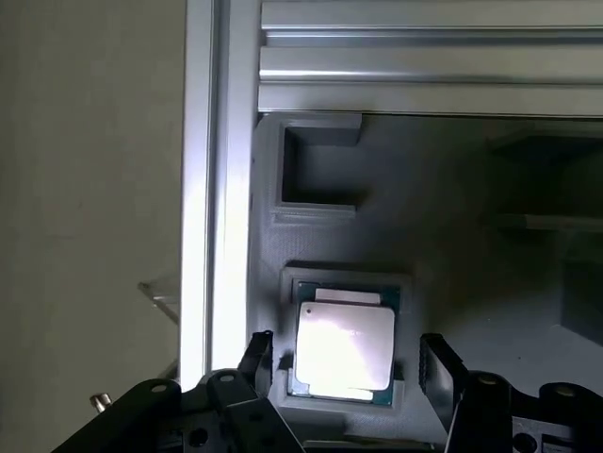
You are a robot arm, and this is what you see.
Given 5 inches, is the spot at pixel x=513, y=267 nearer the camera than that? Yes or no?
no

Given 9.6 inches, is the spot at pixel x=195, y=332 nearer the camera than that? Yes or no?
yes

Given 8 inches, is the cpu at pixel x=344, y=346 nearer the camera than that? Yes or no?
yes

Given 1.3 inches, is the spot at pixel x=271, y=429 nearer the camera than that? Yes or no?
no

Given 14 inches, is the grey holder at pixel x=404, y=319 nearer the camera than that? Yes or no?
yes

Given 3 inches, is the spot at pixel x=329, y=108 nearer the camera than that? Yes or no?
no

